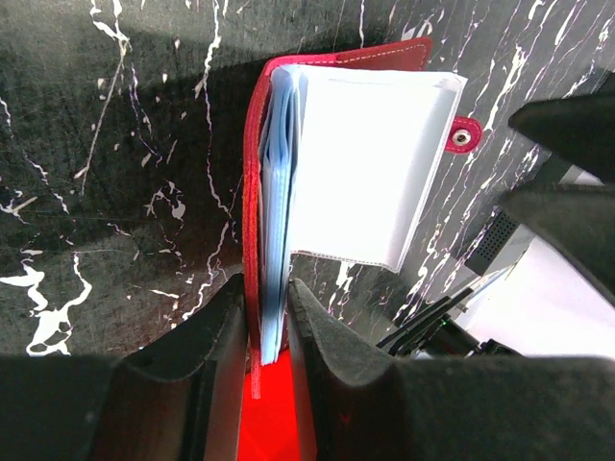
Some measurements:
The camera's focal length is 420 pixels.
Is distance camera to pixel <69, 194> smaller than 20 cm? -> yes
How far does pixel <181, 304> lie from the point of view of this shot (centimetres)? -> 19.3 cm
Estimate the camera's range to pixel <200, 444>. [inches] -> 2.4 in
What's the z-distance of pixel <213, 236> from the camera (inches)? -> 7.1 in
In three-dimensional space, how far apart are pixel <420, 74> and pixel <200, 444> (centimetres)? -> 14.7 cm
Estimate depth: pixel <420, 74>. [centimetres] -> 16.0 cm
